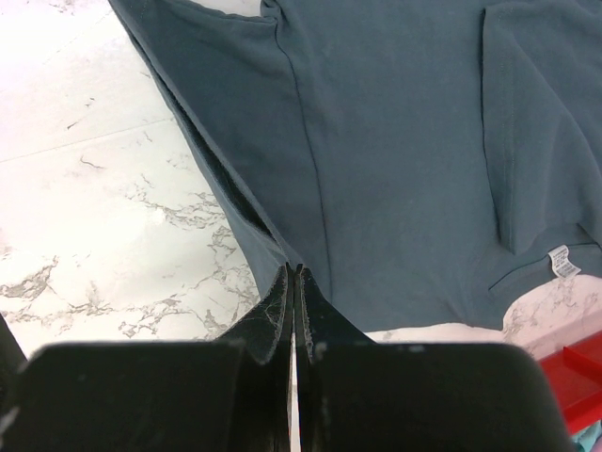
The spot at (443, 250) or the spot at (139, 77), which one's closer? spot at (139, 77)
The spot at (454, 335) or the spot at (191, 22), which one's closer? spot at (191, 22)
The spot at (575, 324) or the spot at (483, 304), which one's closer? spot at (483, 304)
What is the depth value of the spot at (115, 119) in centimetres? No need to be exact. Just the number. 21
